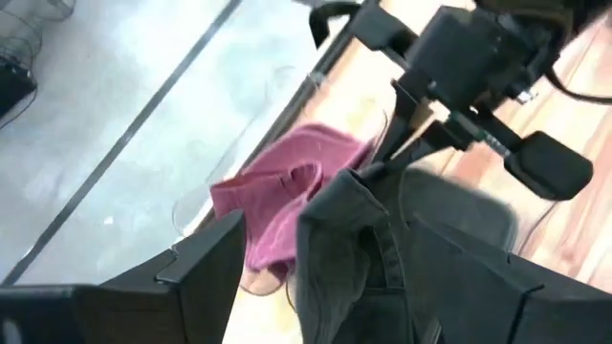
the pink cloth near (286,191) side-to-side offset - Left 40 millimetres
the pink cloth near (286,191) distance from lens - 408 millimetres
